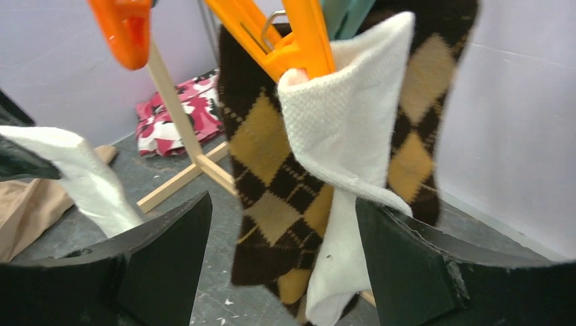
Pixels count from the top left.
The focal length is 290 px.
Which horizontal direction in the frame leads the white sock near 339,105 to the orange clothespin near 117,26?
Left.
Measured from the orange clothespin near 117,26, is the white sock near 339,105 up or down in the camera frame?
Down.
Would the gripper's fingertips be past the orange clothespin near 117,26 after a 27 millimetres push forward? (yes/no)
No.
